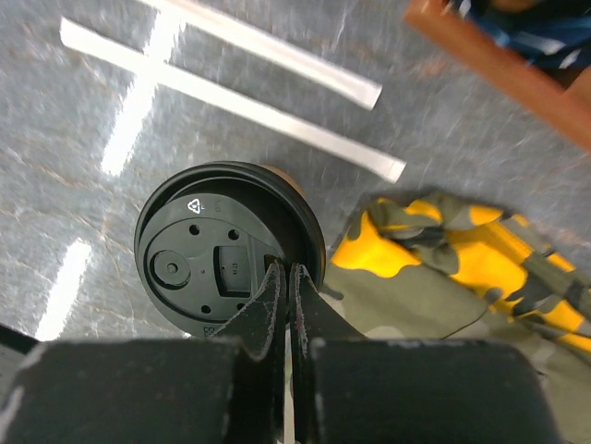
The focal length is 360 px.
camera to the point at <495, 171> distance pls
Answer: 25.0 cm
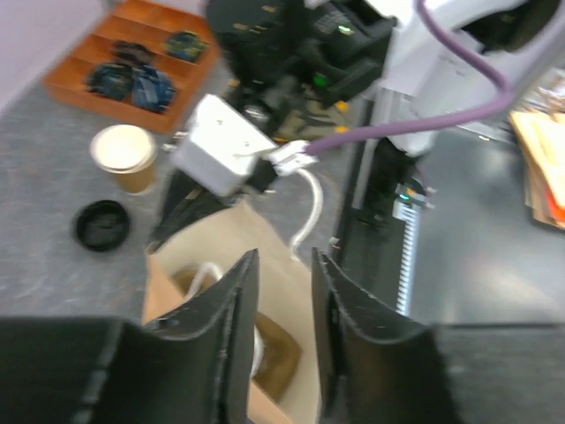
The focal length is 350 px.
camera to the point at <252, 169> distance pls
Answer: 20.2 cm
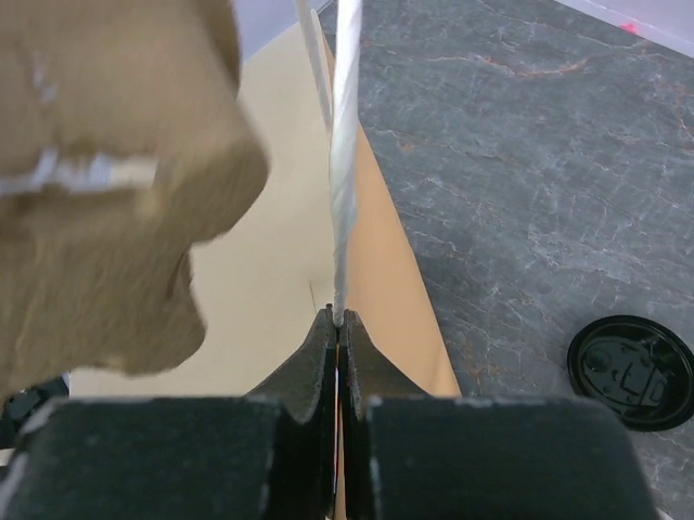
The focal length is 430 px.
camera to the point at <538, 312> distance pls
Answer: 39.0 cm
